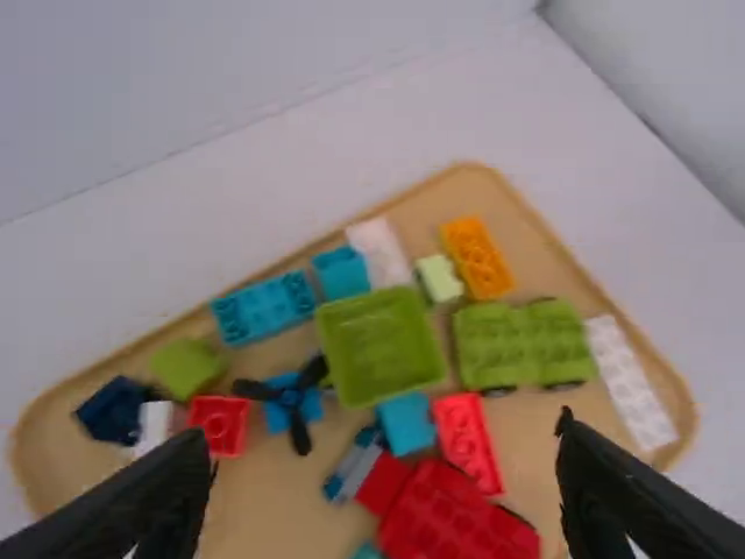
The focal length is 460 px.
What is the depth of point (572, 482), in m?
0.088
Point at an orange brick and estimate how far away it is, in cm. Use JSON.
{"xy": [480, 262], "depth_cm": 33.2}
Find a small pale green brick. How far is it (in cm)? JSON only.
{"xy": [435, 268], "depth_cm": 31.2}
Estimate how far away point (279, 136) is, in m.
0.377
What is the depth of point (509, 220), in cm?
37.2
